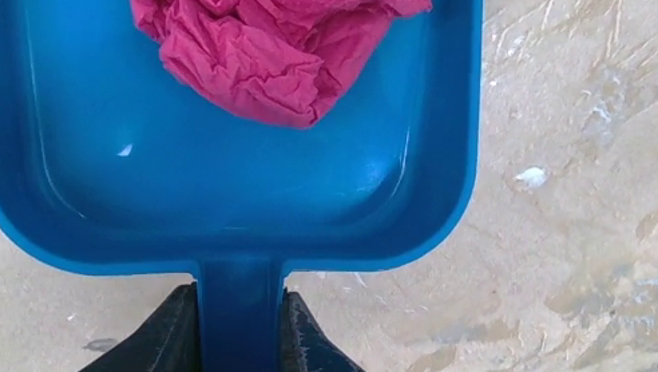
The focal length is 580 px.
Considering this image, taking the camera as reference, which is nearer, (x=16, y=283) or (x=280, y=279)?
(x=280, y=279)

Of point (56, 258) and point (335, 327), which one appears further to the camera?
point (335, 327)

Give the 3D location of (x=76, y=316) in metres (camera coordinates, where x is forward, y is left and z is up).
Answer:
(0.176, 0.081, -0.042)

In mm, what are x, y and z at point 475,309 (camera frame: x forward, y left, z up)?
(205, -50, -43)

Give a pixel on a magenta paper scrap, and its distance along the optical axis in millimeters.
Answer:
(296, 2), 123 millimeters

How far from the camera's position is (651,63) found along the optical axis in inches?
7.51

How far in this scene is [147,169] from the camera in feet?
0.48

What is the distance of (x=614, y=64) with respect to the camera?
188mm

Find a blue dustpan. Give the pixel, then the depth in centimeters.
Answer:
(95,149), 14.3 centimeters

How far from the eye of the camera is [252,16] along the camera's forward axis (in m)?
0.12

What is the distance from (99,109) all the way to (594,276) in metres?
0.17

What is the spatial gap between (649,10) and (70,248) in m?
0.18

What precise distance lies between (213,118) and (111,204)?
1.36 inches

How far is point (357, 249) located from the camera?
0.478ft

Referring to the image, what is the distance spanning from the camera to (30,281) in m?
0.17

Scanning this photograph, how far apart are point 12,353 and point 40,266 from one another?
0.03 meters

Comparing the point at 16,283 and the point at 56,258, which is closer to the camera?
the point at 56,258

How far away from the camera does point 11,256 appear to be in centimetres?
16.7

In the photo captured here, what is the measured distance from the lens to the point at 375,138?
0.16 m
